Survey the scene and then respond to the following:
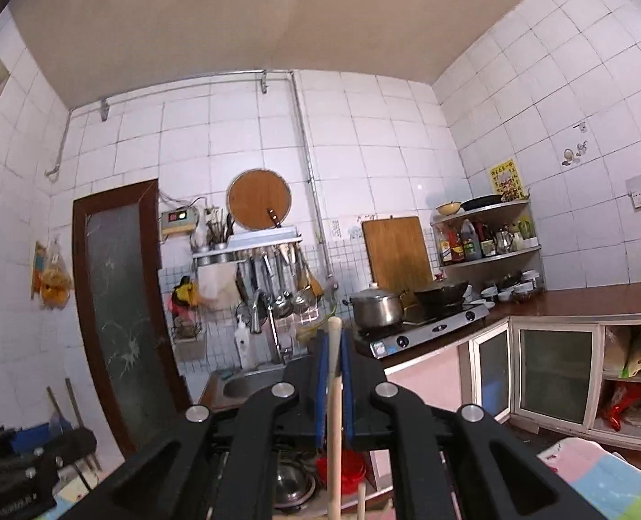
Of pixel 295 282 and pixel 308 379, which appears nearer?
pixel 308 379

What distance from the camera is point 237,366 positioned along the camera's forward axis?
1393 mm

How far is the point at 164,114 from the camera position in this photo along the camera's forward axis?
1469 millimetres

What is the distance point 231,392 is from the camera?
3.286ft

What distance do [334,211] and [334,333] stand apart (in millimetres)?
1585

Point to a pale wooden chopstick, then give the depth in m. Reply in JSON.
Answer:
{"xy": [334, 419], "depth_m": 0.101}

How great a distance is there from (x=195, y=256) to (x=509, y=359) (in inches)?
70.08

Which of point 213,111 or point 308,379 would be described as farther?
point 213,111

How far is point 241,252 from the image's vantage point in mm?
1434

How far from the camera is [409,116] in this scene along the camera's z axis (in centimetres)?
197.2

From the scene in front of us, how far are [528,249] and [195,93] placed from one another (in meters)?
2.469

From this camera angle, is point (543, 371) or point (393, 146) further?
point (393, 146)

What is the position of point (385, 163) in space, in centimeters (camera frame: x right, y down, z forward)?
(45.1, -67.9, 183.0)

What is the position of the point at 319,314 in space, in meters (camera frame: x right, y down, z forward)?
(-0.007, 0.300, 1.518)

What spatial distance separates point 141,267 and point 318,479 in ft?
4.725

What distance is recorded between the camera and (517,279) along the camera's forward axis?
5.157ft

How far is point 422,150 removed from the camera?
194.6 centimetres

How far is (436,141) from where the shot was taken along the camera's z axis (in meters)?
2.011
